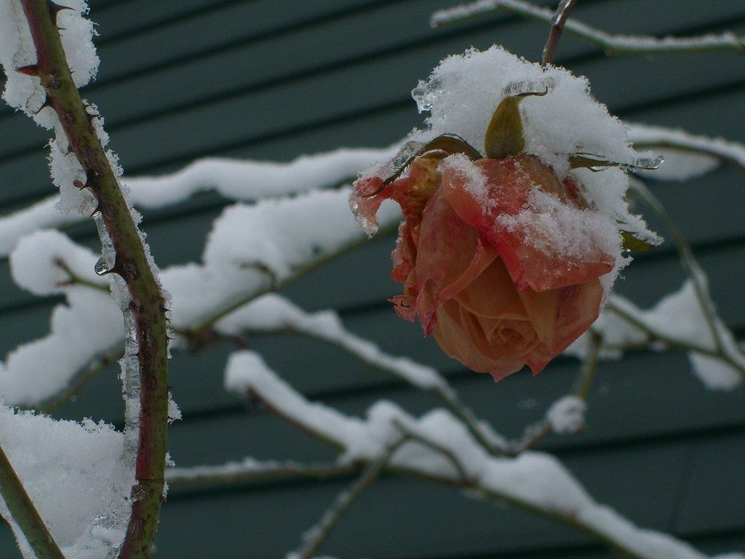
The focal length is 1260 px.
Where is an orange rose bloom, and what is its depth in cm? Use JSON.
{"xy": [489, 260], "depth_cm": 29.7}
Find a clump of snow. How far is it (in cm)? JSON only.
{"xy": [546, 140], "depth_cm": 31.8}
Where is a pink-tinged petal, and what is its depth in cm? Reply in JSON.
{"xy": [511, 204], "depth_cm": 29.8}
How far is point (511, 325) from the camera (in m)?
0.30
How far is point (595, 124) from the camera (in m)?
0.31
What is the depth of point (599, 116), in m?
0.31
